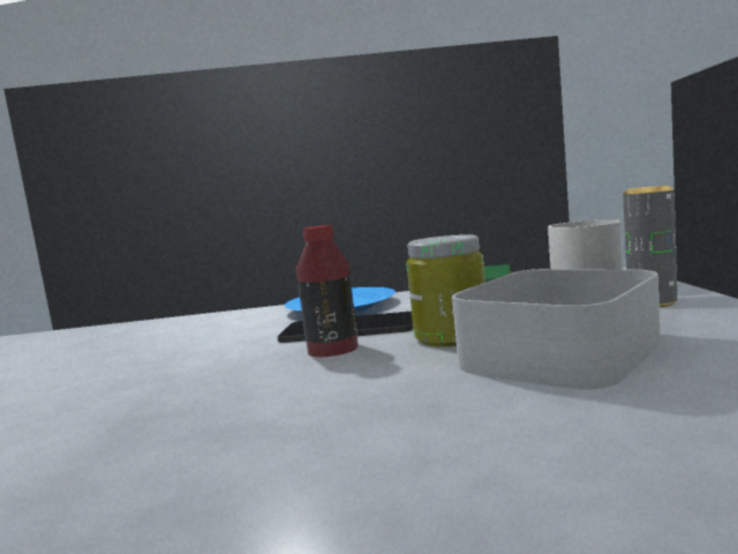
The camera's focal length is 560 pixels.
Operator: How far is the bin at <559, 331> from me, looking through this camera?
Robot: Roughly 40.6 cm from the viewpoint.
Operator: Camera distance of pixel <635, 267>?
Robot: That's 61.1 cm.
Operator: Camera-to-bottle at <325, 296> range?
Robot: The bottle at <325, 296> sits about 56.7 cm away.
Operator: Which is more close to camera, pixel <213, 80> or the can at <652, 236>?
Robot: It looks like the can at <652, 236> is nearer.
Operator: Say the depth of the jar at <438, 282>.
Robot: Around 54.4 cm.
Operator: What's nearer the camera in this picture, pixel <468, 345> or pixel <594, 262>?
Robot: Pixel <468, 345>, by the look of it.
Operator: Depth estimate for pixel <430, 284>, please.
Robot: Looks like 54.8 cm.
